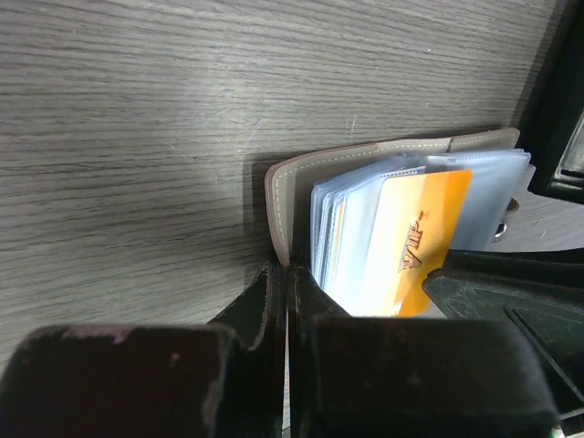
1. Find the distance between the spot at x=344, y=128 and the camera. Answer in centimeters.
roughly 14.1 centimeters
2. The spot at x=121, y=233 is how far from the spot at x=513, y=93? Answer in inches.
roughly 8.1 inches
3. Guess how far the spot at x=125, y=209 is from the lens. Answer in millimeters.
roughly 108 millimeters
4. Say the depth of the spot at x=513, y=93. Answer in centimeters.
roughly 19.4 centimeters
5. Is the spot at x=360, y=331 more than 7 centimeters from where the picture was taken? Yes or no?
no
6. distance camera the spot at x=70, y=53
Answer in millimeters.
roughly 84 millimeters
